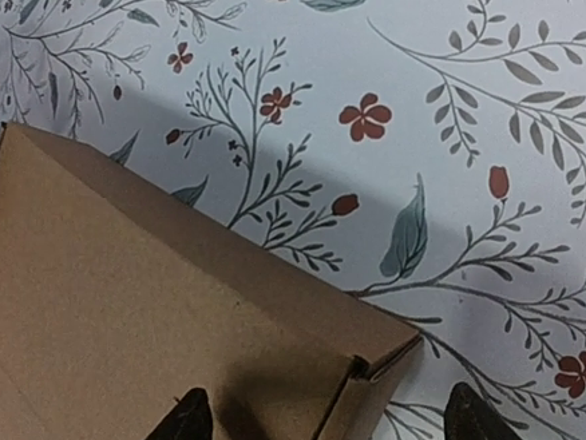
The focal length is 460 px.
Input: Determine the lateral and vertical displacement of the end effector required to align it with the cardboard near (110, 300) in the gripper frame. I need it in centimetres. Digits only. Use signs: + is right and down.
Output: (-6.2, -0.4)
Input: How far forward, along the gripper's axis, is the cardboard from the tips of the jaws in centimetres? Digits only.
Output: 3.0
